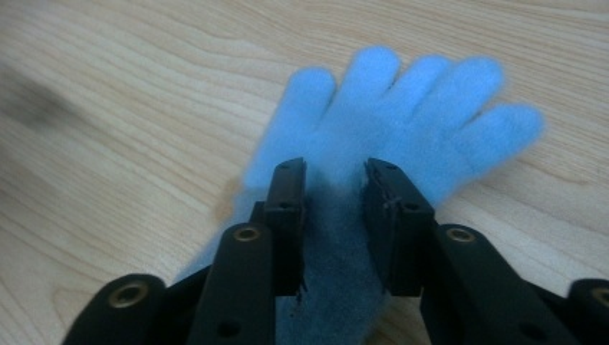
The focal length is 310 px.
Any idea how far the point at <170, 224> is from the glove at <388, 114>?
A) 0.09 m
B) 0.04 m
A
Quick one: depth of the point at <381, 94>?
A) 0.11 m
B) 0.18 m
A
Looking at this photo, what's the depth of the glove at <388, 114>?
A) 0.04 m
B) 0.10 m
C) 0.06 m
B
